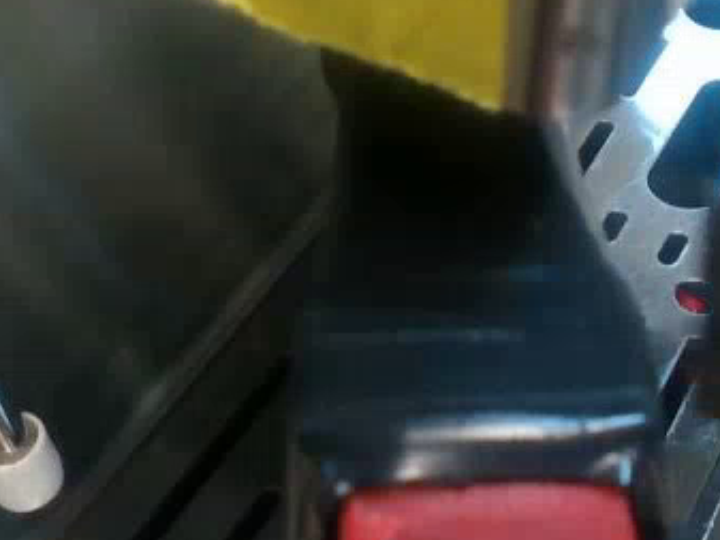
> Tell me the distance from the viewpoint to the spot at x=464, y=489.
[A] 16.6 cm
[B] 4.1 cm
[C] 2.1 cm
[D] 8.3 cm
D
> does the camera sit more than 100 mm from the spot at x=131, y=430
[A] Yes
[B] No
A
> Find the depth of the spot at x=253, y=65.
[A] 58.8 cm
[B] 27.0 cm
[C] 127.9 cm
B
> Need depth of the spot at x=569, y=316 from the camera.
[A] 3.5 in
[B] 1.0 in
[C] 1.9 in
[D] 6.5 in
A
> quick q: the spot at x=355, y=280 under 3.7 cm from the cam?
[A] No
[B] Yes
A
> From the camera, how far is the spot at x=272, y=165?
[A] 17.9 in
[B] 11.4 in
B
